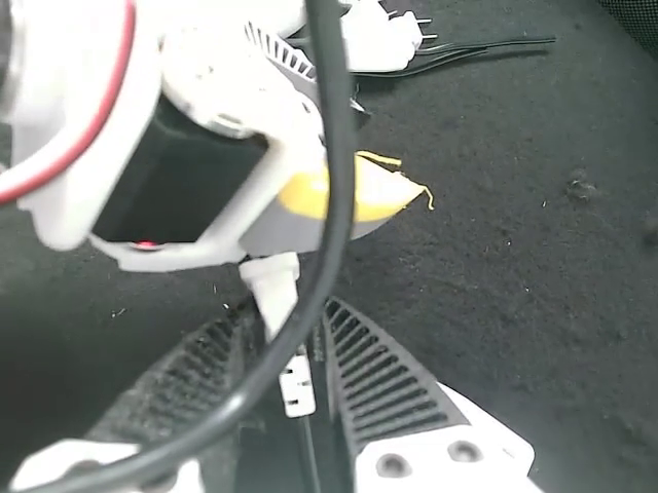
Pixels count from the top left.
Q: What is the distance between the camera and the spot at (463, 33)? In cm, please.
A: roughly 33.9 cm
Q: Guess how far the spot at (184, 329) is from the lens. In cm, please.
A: roughly 19.3 cm
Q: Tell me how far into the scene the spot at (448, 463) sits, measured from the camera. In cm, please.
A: roughly 7.3 cm
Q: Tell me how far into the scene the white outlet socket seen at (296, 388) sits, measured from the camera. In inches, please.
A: roughly 4.8 in
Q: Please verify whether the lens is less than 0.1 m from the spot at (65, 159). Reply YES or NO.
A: YES
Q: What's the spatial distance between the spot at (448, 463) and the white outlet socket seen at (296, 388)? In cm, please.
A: roughly 5.5 cm
